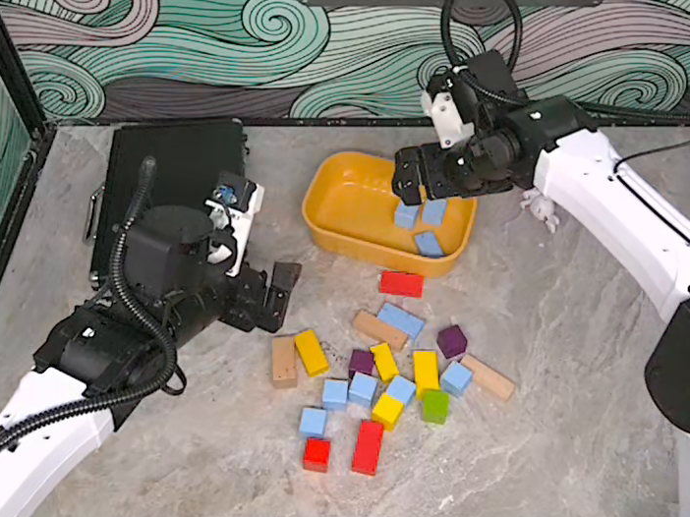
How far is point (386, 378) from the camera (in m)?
0.916
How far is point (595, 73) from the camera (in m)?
1.212
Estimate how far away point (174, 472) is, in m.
0.860
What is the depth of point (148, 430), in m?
0.895
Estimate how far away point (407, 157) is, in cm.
82.5
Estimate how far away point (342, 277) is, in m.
1.036
